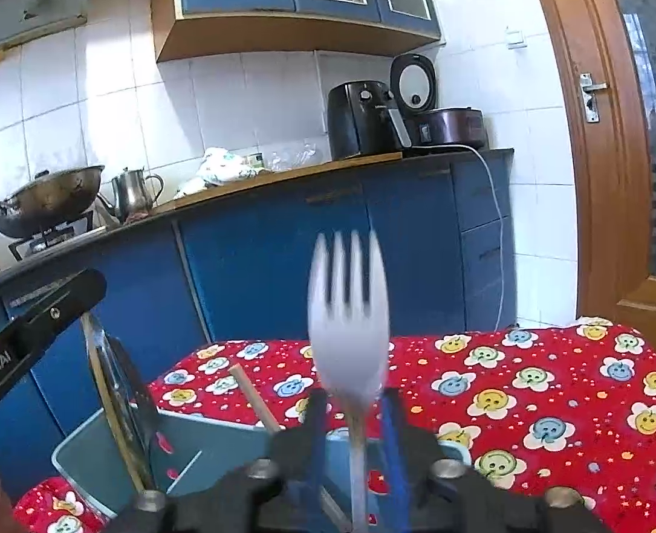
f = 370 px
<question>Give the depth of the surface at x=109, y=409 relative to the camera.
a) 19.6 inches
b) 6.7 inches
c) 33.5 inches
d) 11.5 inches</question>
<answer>b</answer>
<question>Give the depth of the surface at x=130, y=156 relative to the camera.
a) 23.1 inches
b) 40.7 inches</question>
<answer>b</answer>
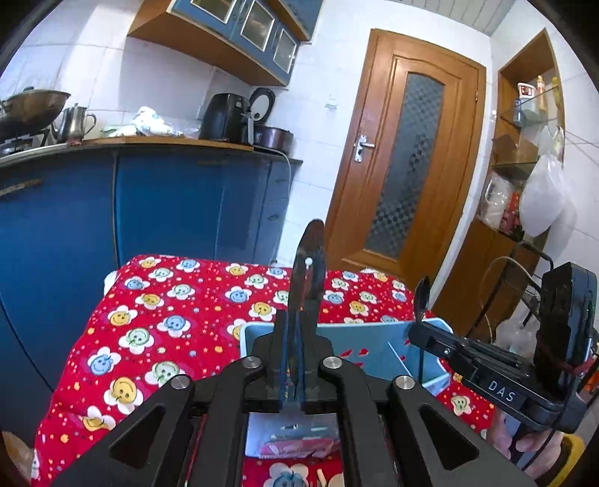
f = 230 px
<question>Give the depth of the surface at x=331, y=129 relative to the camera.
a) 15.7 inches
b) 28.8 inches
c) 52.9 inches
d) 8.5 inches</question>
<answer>c</answer>
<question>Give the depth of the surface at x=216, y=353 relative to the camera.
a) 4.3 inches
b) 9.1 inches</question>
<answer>b</answer>
